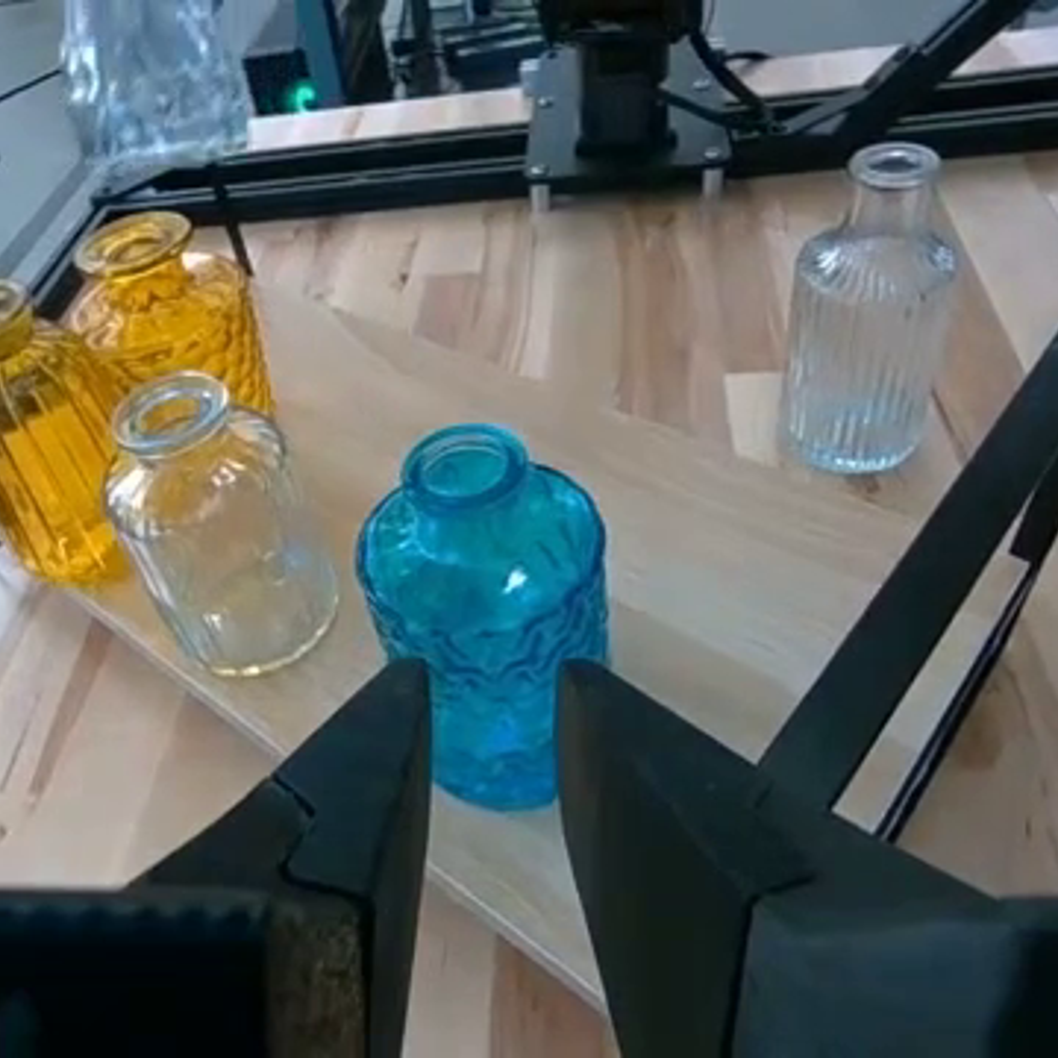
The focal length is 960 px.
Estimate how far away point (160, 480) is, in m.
0.282
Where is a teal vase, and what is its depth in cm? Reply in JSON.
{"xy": [483, 612], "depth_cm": 22.3}
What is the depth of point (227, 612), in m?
0.312
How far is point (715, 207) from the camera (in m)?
0.580
